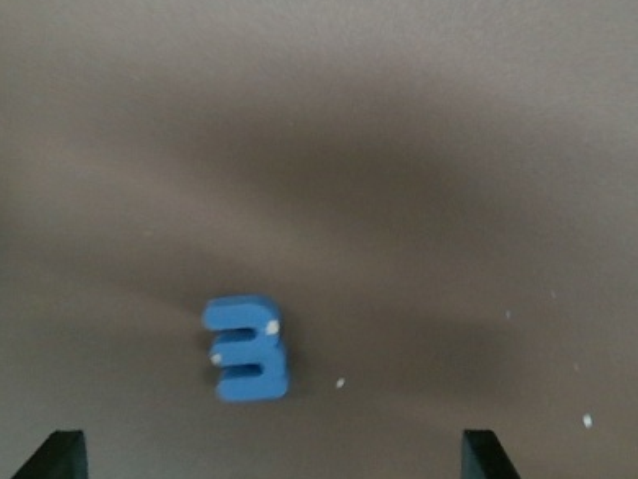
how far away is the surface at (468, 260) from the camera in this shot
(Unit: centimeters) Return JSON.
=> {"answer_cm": 20.9}
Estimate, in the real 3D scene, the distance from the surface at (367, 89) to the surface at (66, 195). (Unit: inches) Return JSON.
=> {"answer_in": 4.0}
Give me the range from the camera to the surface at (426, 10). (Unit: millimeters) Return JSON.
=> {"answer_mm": 181}
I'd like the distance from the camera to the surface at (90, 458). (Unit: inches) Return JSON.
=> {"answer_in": 9.4}
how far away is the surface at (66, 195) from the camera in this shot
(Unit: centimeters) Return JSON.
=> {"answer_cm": 20.3}
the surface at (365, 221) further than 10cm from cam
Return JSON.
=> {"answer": true}
